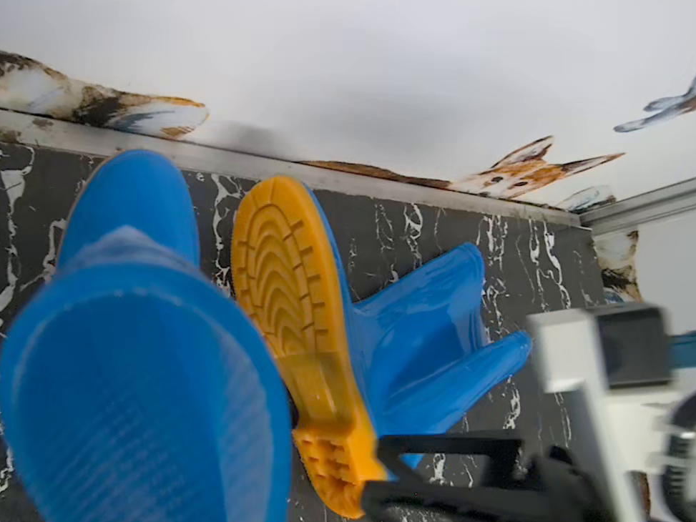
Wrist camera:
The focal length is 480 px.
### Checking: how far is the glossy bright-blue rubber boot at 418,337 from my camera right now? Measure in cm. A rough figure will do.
46 centimeters

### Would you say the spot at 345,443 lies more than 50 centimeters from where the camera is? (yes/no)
no

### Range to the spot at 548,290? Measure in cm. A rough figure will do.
66 centimeters

